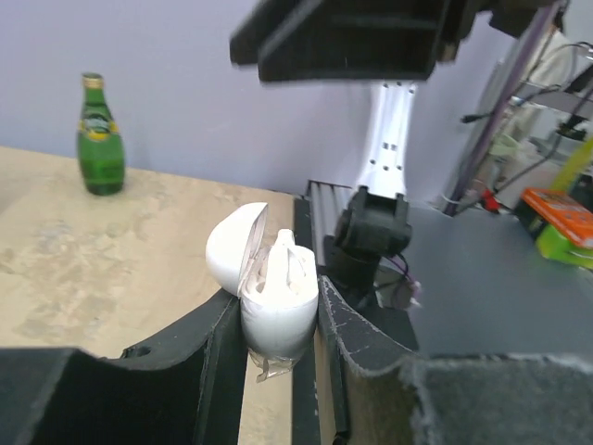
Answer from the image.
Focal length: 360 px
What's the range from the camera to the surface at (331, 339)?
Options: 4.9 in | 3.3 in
3.3 in
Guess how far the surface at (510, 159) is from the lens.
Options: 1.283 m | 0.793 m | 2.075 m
0.793 m
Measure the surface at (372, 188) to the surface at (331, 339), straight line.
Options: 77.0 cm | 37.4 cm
37.4 cm
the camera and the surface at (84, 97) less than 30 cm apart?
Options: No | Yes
No
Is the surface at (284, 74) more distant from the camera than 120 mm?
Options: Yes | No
Yes
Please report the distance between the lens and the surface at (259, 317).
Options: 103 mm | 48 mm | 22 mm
103 mm
